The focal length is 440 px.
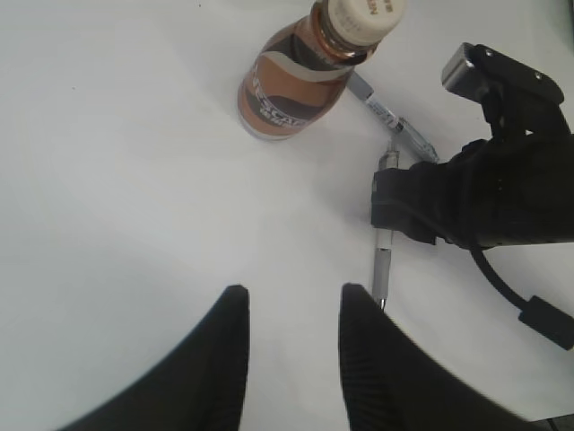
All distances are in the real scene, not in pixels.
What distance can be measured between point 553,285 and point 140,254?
1.248ft

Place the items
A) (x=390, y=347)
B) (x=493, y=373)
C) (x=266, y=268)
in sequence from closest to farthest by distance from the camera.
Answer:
1. (x=390, y=347)
2. (x=266, y=268)
3. (x=493, y=373)

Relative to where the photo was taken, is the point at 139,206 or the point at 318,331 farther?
the point at 318,331

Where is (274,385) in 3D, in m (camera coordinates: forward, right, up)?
(0.328, -0.009, -0.137)

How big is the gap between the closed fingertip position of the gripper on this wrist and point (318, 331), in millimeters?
236

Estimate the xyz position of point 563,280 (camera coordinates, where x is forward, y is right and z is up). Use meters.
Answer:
(0.433, 0.269, -0.077)

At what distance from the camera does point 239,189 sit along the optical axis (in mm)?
335

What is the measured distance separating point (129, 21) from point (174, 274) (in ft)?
0.605

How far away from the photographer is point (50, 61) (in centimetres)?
30.1

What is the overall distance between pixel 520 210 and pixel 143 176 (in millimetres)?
238

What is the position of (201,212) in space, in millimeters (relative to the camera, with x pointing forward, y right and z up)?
(323, -63, -8)

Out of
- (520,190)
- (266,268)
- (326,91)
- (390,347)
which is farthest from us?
(266,268)

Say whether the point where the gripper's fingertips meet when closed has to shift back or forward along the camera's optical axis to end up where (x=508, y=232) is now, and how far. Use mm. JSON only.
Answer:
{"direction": "forward", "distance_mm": 118}

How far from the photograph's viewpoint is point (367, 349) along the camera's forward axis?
0.088m

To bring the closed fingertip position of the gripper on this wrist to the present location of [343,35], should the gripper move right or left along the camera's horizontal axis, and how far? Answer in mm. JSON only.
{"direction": "right", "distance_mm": 24}

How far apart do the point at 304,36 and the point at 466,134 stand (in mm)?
244

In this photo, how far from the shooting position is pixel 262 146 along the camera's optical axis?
1.131 ft

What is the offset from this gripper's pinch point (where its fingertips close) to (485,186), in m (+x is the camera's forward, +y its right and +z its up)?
(0.124, 0.107, 0.040)

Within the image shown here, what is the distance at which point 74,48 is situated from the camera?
0.307 metres

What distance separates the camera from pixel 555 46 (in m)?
0.463

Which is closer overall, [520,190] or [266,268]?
[520,190]

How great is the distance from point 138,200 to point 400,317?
0.752 feet

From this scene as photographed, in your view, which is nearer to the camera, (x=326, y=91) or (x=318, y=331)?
(x=326, y=91)

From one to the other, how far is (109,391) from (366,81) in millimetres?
307

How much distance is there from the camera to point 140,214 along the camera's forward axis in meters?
0.309

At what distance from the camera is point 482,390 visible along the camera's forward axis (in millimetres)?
389

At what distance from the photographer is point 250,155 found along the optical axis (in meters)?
0.341
